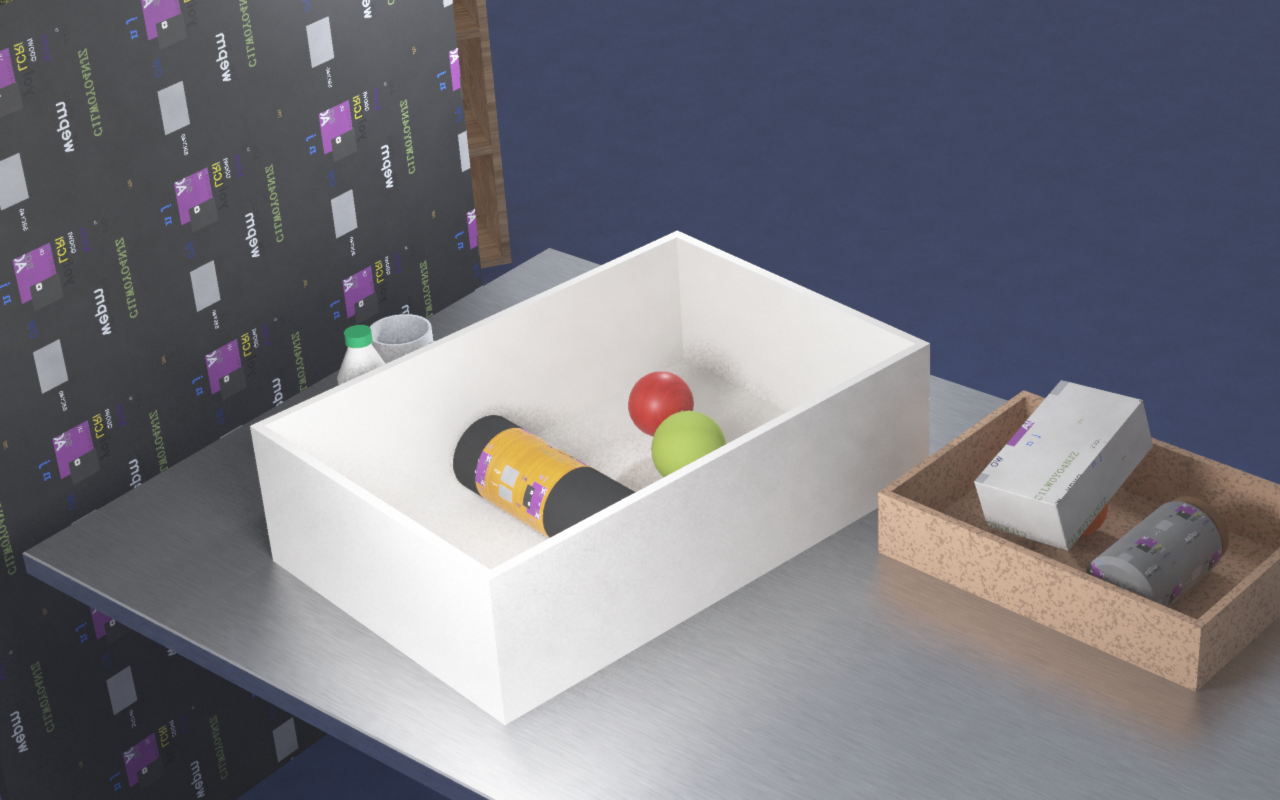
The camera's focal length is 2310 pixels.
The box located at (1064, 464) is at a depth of 2.33 m.
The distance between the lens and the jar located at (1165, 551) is 2.27 m.
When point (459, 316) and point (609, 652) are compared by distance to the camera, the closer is point (609, 652).
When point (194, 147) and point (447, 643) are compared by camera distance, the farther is point (194, 147).
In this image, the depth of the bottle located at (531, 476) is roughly 2.45 m.
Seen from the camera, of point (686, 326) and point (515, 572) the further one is point (686, 326).
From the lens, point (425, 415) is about 2.55 m away.
